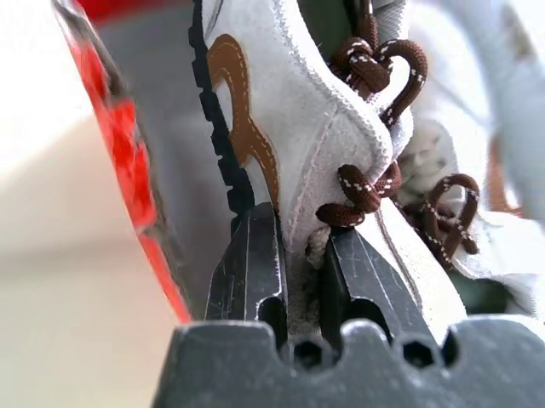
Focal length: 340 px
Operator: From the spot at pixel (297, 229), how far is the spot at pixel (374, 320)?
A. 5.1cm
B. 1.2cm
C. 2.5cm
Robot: C. 2.5cm
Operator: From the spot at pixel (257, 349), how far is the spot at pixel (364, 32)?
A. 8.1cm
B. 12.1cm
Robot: A. 8.1cm
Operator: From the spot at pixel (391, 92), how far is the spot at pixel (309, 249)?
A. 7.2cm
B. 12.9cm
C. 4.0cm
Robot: C. 4.0cm
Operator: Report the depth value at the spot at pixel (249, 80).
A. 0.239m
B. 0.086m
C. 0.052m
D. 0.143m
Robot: B. 0.086m
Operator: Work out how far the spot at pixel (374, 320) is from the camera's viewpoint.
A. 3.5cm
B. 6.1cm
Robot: B. 6.1cm
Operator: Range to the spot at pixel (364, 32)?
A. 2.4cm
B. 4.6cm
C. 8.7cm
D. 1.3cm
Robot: C. 8.7cm
